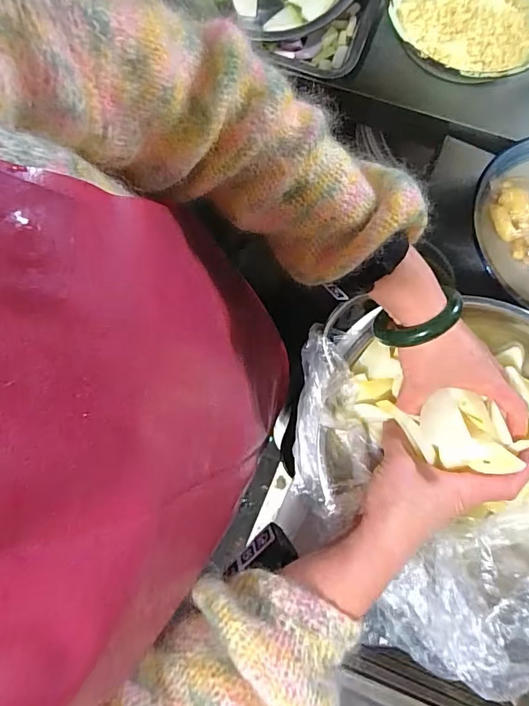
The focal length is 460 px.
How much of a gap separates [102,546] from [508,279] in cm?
55.5

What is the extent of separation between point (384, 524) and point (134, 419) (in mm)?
218

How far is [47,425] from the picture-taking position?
0.181m

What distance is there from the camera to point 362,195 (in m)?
0.308

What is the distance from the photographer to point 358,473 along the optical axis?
42.6 centimetres

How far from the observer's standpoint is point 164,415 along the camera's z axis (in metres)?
0.242

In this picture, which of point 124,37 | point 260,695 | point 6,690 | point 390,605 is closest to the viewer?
point 6,690

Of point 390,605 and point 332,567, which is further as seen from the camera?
point 390,605

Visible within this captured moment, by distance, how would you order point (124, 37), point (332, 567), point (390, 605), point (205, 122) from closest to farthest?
point (124, 37) < point (205, 122) < point (332, 567) < point (390, 605)

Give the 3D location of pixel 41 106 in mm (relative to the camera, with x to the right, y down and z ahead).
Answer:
(-97, -108, 189)

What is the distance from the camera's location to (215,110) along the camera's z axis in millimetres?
243

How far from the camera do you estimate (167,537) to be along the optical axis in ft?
0.859

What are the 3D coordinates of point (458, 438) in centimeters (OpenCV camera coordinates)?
(15.9, 6.6, 38.2)

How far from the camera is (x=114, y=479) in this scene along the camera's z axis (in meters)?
0.211

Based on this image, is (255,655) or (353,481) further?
(353,481)

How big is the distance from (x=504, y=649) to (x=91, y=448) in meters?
0.346

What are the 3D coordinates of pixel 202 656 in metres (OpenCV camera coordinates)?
(-0.037, 0.185, 0.327)

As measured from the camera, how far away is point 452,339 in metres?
0.356

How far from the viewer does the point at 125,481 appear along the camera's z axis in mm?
217

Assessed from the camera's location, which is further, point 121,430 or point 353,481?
point 353,481

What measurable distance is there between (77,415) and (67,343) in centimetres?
2.9

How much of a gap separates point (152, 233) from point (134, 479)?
0.117 metres

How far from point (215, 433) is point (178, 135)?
0.186 meters
